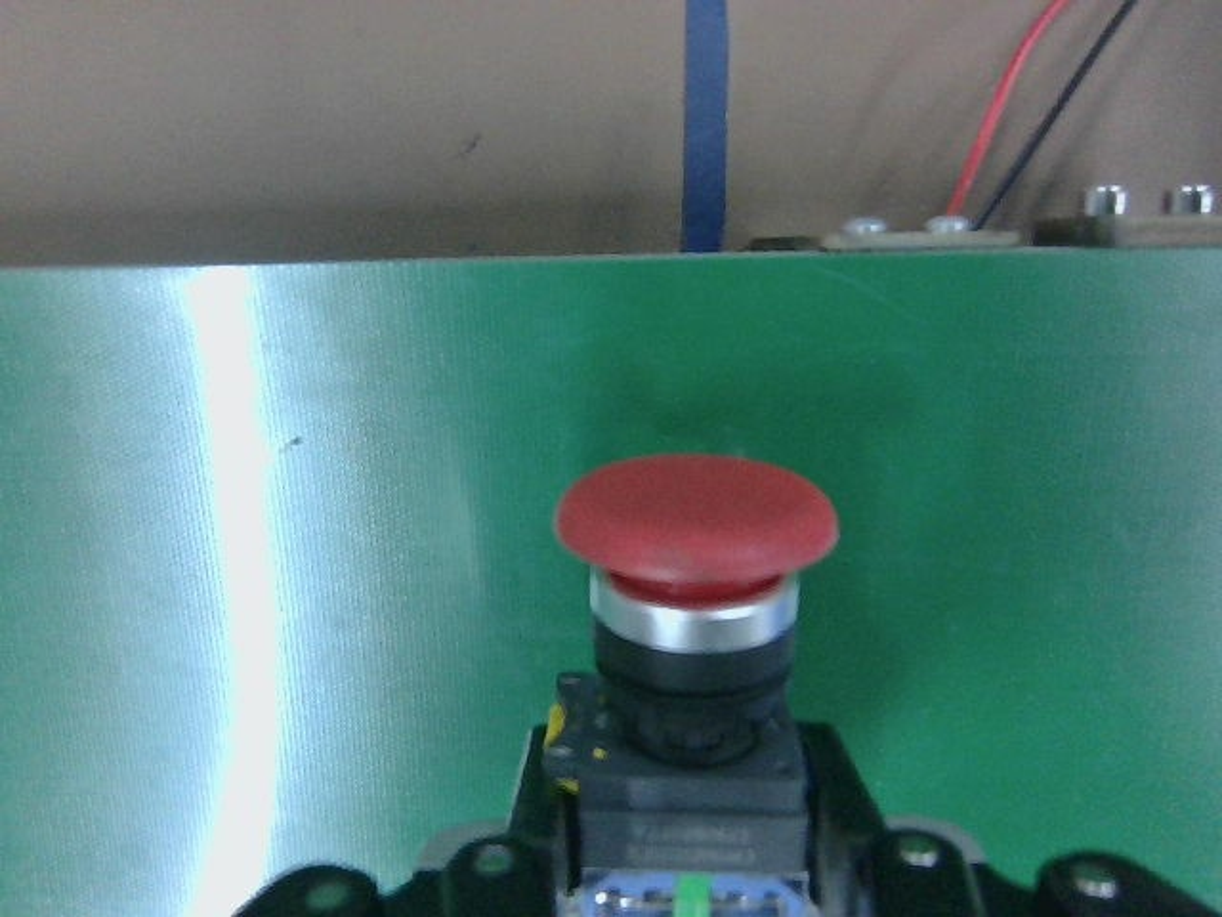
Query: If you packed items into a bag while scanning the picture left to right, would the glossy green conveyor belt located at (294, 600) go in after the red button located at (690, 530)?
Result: No.
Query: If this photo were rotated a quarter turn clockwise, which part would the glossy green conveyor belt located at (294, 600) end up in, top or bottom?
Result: Top.
